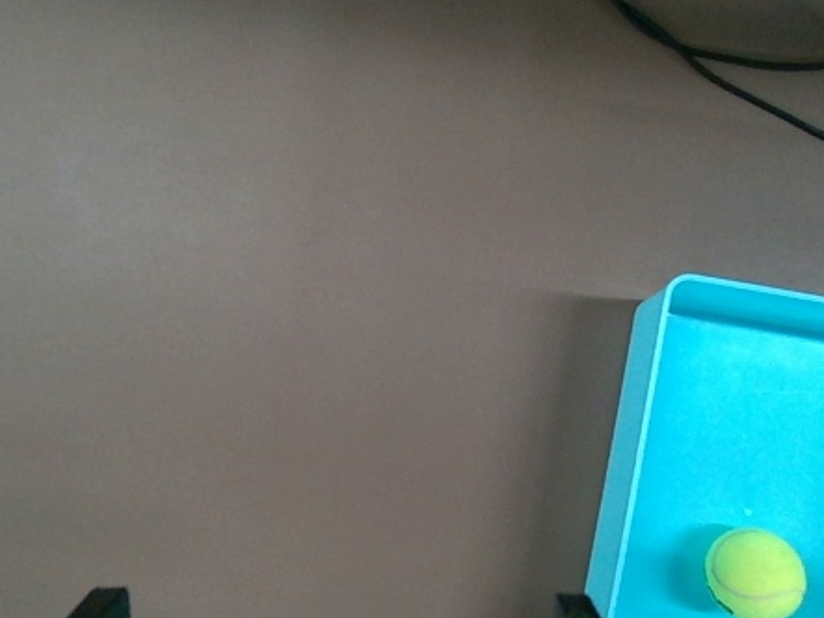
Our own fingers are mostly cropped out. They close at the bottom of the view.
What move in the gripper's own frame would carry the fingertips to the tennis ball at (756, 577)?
right by 25.8 cm, down by 13.3 cm, forward by 30.5 cm
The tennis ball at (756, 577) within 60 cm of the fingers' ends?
yes
